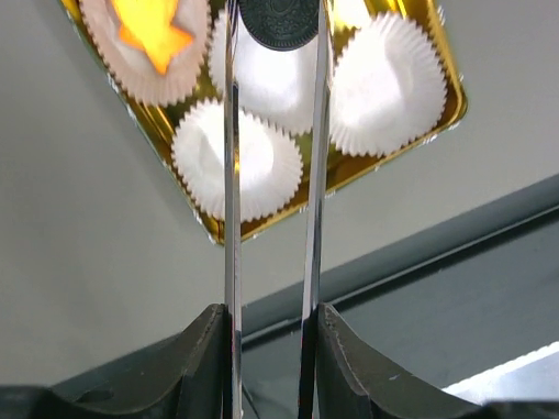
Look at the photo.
### Is the pointing axis of your fingers within 40 mm of the orange star cookie at x=146, y=26? (Y/N)
N

### Fingertips to the cups at x=245, y=158, what's the distance?
140 mm

### Report the distance the orange star cookie at x=146, y=26 lies ahead of the fingertips along the gripper's heading.
171 mm

